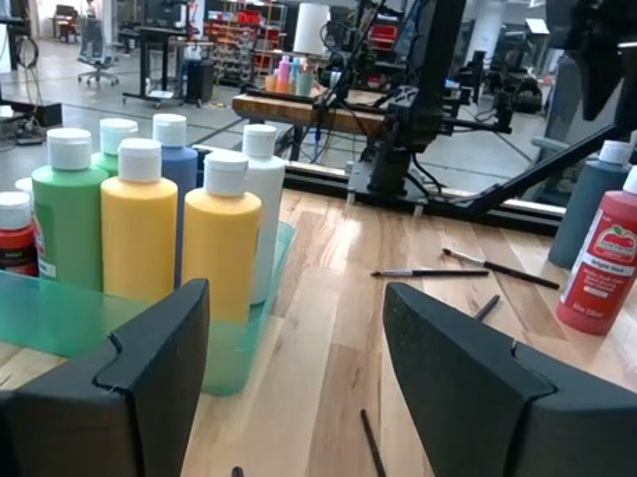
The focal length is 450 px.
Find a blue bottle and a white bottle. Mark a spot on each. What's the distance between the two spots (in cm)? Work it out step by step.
Blue bottle: at (170, 124), depth ≈ 34.3 cm
White bottle: at (265, 172), depth ≈ 37.5 cm
Offset across the image ≈ 8.1 cm
Depth offset = 37.5 - 34.3 = 3.2 cm
Straight-line distance = sqrt(offset across the image^2 + depth offset^2) = sqrt(8.1^2 + 3.2^2) = 8.7 cm
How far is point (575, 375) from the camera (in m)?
0.063
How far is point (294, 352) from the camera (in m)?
0.385
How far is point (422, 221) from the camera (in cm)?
72.2
